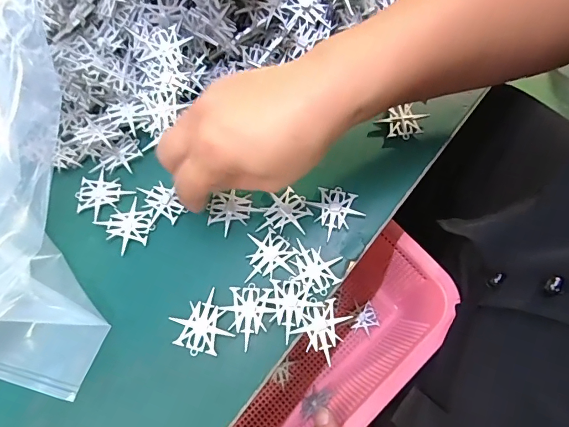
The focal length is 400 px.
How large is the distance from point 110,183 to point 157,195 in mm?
37

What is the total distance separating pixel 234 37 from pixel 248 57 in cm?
1.8

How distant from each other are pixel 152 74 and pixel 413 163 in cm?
20.6

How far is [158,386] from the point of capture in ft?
0.795

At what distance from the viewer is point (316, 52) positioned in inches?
8.78

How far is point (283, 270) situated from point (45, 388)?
155 mm

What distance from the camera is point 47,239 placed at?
27.6 cm

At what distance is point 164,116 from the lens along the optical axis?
0.975 ft

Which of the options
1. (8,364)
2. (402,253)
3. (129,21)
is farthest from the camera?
(402,253)

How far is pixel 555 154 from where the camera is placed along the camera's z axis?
51.1 centimetres

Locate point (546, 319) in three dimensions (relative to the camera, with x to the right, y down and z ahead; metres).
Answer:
(0.114, 0.046, 0.175)

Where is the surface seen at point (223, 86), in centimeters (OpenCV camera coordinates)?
(-3.5, -7.5, 23.5)

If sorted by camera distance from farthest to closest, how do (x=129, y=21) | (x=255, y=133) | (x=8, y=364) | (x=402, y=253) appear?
1. (x=402, y=253)
2. (x=129, y=21)
3. (x=8, y=364)
4. (x=255, y=133)

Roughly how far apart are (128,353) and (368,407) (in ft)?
0.617

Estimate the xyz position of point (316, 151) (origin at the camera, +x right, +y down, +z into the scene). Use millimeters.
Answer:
(18, -35, 225)

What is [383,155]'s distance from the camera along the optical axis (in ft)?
1.009

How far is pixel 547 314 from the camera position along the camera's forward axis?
17.6 cm

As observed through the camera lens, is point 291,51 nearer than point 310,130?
No

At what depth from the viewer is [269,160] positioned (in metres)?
0.219

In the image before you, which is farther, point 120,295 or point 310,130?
point 120,295

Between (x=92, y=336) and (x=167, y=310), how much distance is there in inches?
1.80

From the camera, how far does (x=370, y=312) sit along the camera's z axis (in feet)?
1.346

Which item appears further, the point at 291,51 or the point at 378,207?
the point at 291,51
